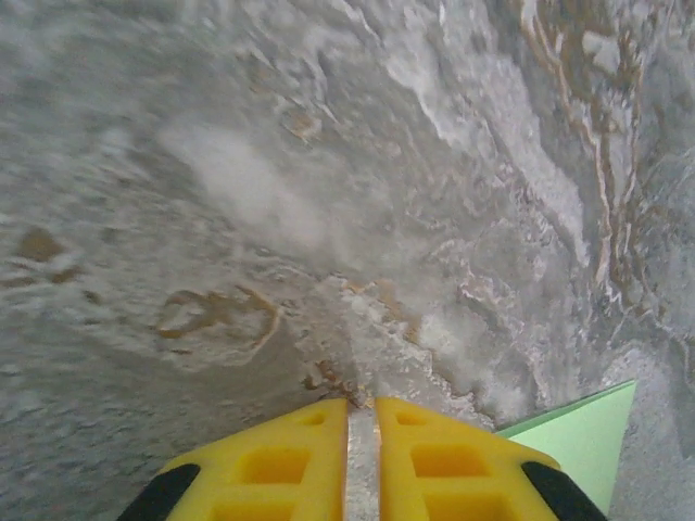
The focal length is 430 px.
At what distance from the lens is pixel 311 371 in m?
0.090

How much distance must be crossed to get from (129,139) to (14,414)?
4.7 centimetres

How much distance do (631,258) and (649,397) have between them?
67 millimetres

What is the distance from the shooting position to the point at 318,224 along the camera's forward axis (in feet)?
0.272

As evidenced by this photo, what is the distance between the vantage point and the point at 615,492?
0.171 metres

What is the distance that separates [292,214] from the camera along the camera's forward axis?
8.0 centimetres

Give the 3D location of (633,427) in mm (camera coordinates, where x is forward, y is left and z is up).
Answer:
(165, -110, -65)

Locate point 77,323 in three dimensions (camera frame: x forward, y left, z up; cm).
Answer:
(6.7, 4.4, -1.0)

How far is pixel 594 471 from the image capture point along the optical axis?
0.159m

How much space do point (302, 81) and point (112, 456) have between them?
7.4 cm

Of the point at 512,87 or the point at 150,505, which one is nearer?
the point at 150,505

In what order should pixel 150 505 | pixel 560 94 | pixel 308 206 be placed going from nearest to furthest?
pixel 150 505
pixel 308 206
pixel 560 94

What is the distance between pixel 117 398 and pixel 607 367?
14.8 cm

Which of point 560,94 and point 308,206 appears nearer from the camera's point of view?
point 308,206

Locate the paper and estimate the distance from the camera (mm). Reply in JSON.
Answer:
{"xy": [580, 440], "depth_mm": 149}

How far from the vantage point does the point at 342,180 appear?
3.27 inches

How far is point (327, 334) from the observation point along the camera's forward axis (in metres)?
0.090

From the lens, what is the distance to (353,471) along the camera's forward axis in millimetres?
102
